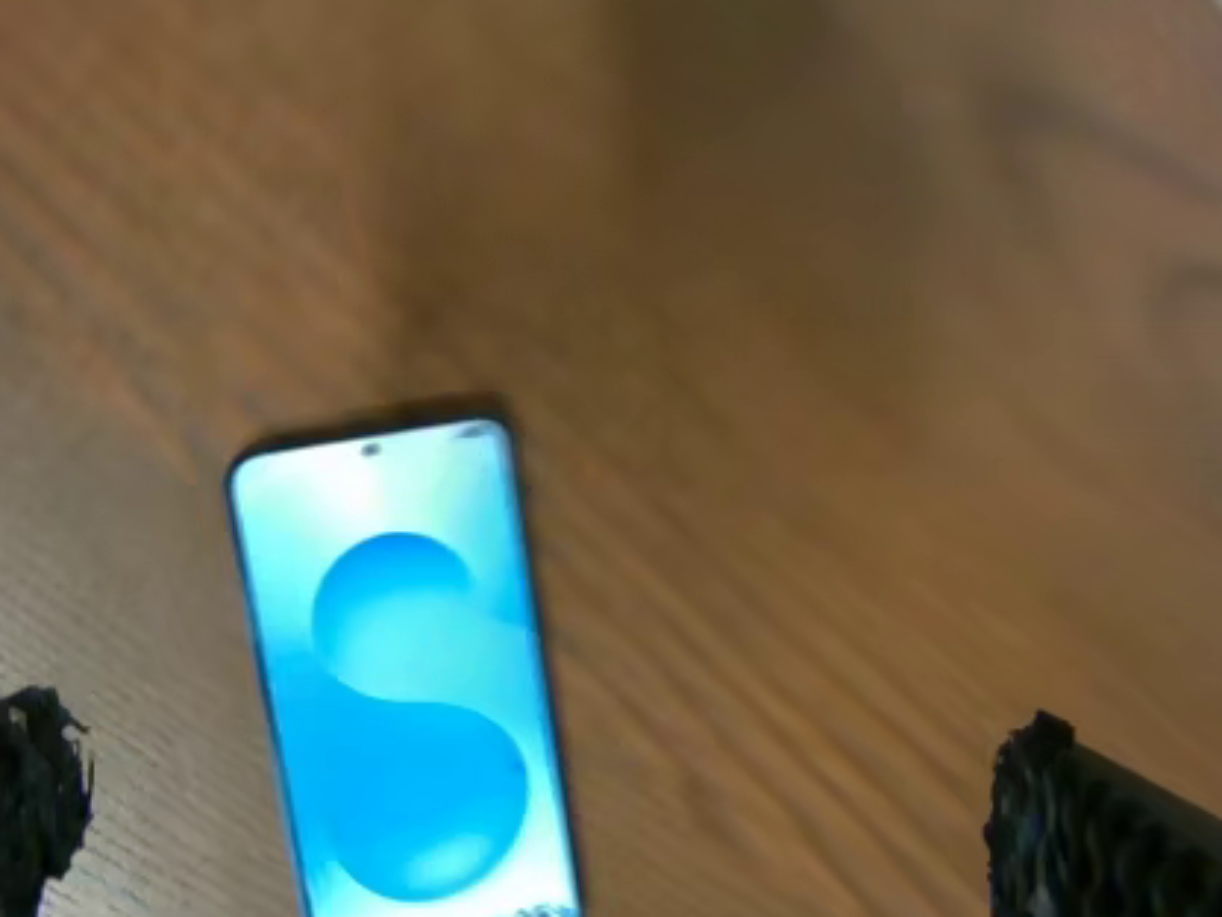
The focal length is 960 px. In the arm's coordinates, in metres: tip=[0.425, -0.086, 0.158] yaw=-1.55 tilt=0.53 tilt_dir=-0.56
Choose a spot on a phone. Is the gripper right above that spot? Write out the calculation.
Phone: pixel (380, 527)
Spot straight below the gripper: (337, 564)
Gap right in the picture: about 0.011 m
Gap up in the picture: about 0.010 m
Picture right, in the arm's axes = (cos(yaw), sin(yaw)) = (cos(-1.55), sin(-1.55)) = (0.021, -1.000)
Picture up, in the arm's axes = (-sin(yaw), cos(yaw)) = (1.000, 0.021)
Move = gap right * picture right + gap up * picture up = 0.011 * (0.021, -1.000) + 0.010 * (1.000, 0.021) = (0.010, -0.011) m
New position = tip + move = (0.425, -0.086) + (0.010, -0.011) = (0.435, -0.097) m
Length of the move = sqrt(0.010^2 + (-0.011)^2) = 0.015 m
Lined up (within 0.02 m)? 0.015 < 0.02, so yes
